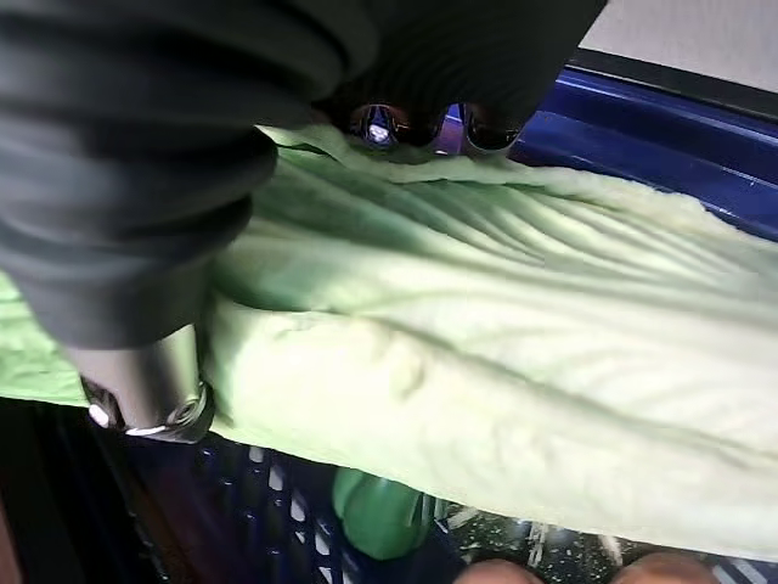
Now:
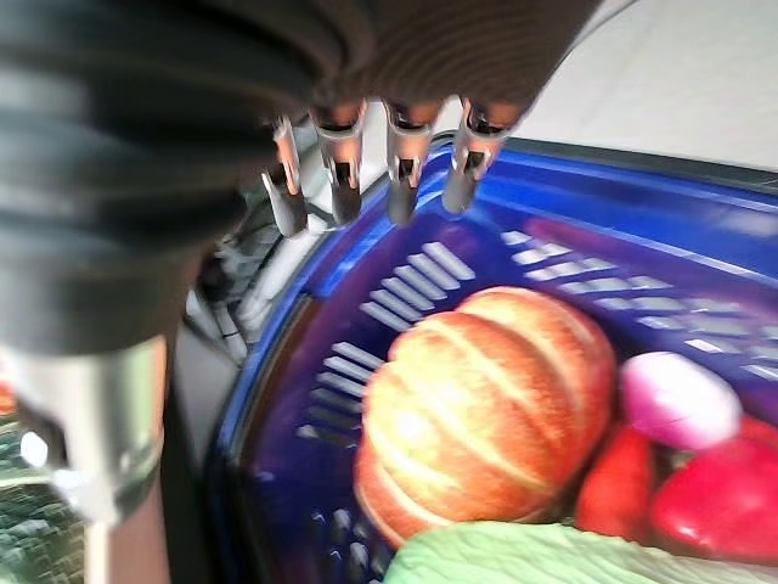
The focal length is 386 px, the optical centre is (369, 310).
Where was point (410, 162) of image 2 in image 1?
moved
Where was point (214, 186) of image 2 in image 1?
on the gripper
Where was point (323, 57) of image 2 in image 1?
on the gripper
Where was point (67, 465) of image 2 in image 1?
on the gripper
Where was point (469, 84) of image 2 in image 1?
on the gripper
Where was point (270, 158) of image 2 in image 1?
on the gripper
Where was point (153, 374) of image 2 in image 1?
on the gripper
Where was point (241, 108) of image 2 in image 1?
on the gripper
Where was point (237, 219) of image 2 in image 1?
on the gripper
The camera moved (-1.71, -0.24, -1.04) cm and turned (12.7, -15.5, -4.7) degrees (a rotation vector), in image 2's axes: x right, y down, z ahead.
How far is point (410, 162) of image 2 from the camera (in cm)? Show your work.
Match in image 1: it moved, so can't triangulate
Estimated depth ≈ 14.7 cm
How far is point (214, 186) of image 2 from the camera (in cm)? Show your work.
Match in image 1: it moves with the camera, so can't triangulate
Estimated depth ≈ 5.5 cm
